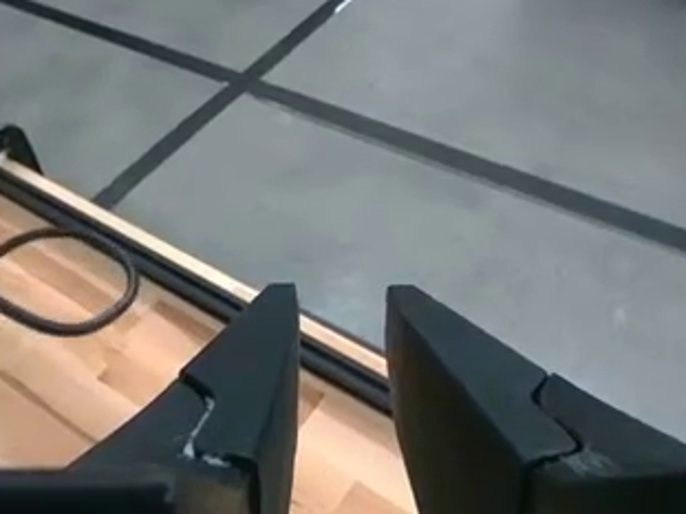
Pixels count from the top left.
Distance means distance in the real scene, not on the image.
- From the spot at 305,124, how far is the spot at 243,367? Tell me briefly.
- Roughly 2.12 m in a straight line.
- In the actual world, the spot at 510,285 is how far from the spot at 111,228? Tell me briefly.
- About 1.24 m, straight-line.
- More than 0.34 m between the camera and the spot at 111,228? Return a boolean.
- True
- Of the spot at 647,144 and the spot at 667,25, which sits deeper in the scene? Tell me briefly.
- It's the spot at 667,25.
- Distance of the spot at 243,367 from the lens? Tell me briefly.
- The depth is 0.08 m.
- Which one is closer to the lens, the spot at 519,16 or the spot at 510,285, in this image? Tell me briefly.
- Closer: the spot at 510,285
